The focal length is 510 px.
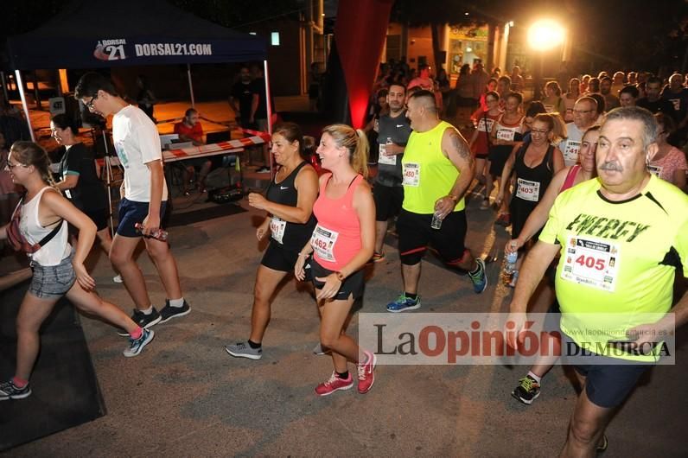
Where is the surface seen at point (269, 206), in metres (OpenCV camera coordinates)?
(-0.52, -0.16, 3.57)

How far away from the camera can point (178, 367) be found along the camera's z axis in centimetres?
422

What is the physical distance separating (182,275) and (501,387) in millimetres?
3776

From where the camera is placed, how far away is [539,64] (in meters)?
23.7

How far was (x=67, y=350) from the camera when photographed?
4.55 meters

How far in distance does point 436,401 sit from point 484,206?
17.0 ft

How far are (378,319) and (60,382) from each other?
279 cm

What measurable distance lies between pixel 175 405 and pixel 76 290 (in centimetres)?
115

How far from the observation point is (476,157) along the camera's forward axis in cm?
866

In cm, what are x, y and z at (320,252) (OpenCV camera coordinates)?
(-16, 16, 345)

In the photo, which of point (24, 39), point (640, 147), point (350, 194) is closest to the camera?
point (640, 147)

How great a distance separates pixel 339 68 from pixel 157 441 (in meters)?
9.61

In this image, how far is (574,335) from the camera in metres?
2.74

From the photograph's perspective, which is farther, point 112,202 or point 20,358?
point 112,202

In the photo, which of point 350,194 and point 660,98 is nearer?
point 350,194

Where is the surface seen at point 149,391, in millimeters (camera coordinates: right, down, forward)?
(-1493, 1254, 3926)

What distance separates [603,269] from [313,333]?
2.83 metres

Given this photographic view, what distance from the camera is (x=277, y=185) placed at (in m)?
3.85

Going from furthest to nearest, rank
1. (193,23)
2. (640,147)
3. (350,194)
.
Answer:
(193,23) → (350,194) → (640,147)

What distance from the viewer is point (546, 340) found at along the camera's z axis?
13.9 ft

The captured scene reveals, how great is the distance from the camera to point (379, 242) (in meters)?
6.20

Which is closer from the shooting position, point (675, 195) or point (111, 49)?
point (675, 195)

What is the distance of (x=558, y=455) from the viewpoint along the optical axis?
3178mm
